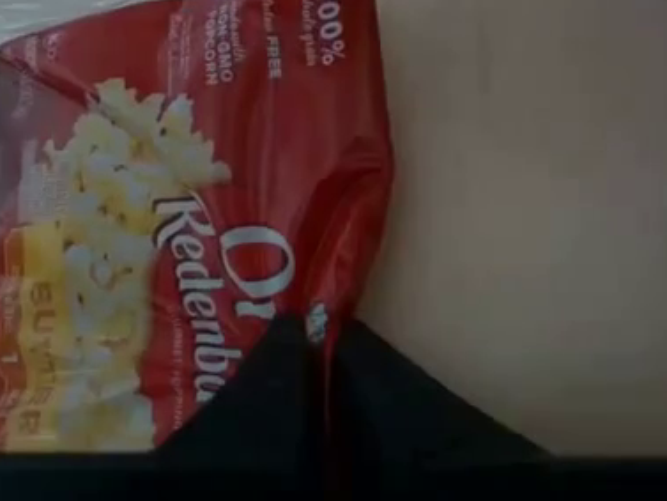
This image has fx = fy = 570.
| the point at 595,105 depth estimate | 95mm |
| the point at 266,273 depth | 101mm |
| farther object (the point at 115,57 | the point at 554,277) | the point at 115,57 |
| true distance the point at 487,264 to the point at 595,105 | 30mm |
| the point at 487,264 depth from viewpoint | 95mm |
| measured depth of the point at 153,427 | 106mm |
